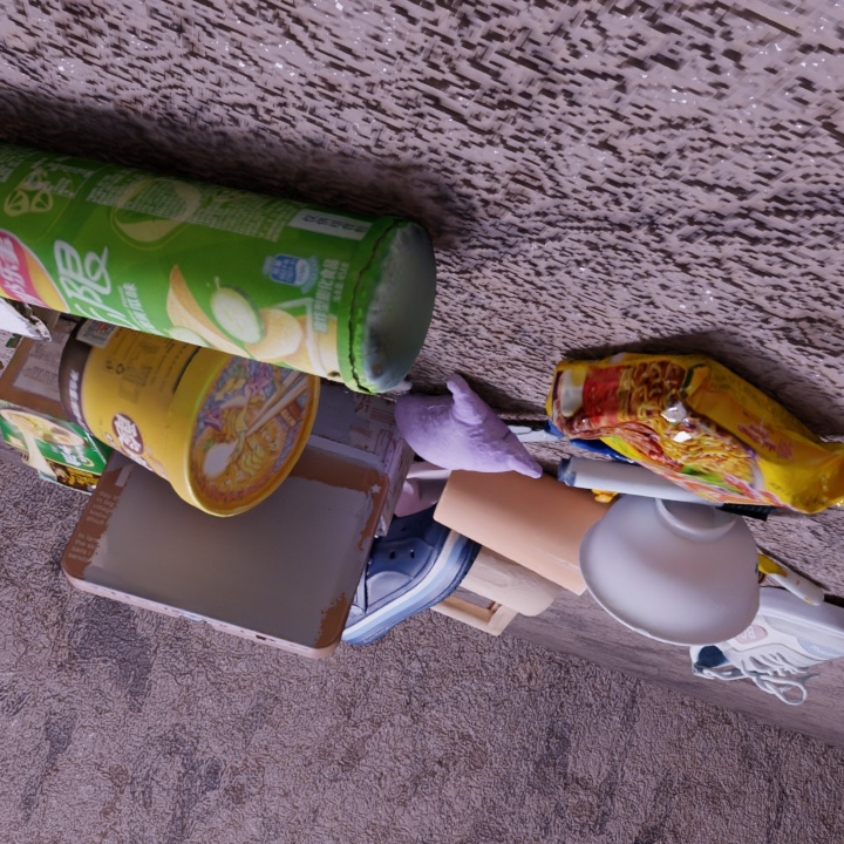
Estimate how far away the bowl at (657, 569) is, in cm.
66.8
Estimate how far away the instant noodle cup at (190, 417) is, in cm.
63.9
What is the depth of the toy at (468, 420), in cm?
66.9
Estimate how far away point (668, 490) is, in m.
0.626
